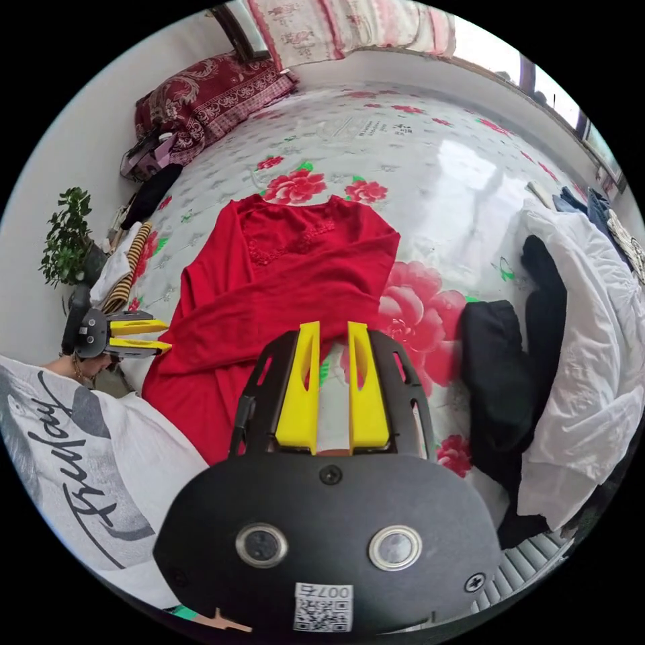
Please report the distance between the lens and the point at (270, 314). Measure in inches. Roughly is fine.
10 inches.
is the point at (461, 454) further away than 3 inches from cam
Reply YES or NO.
YES.
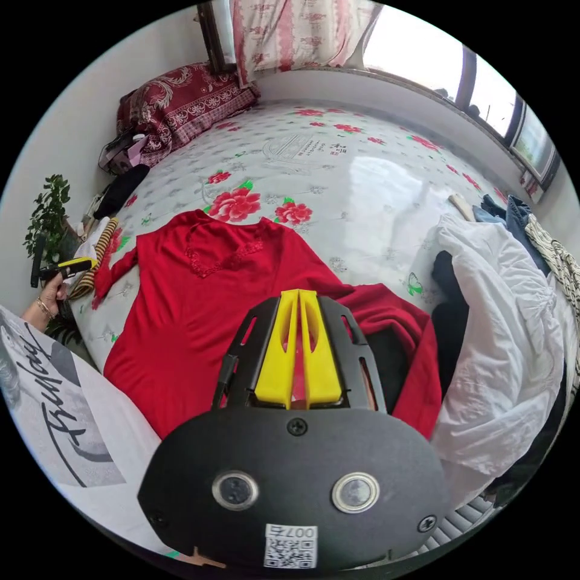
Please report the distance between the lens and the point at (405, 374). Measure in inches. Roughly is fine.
7 inches.
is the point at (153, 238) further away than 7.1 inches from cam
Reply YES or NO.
YES.
